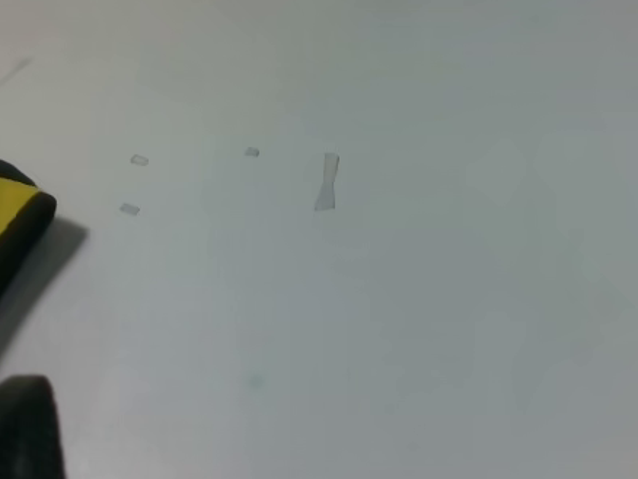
1. what depth is the spot at pixel (583, 415) at
It's 37.2 cm away.
2. Tell me the distance from the viewpoint to the spot at pixel (6, 339).
Roughly 43.5 cm.
3. depth from camera for the spot at pixel (134, 395)
Roughly 40.8 cm from the viewpoint.
4. Give the 3D distance separating the spot at pixel (134, 395) and the spot at pixel (364, 74).
About 23.1 cm.
5. What's the camera's distance to the spot at pixel (72, 48)?
57.0 cm from the camera.
